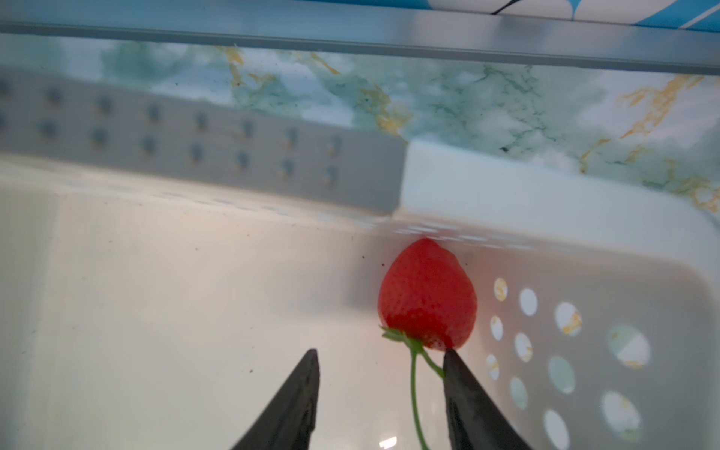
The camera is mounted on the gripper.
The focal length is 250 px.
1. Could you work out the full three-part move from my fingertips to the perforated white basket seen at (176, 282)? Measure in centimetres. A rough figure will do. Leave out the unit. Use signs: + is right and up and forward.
-9, 2, 2
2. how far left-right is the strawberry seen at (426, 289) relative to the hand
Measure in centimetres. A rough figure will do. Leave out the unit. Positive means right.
2
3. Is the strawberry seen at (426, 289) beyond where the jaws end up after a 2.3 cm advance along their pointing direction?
Nope.
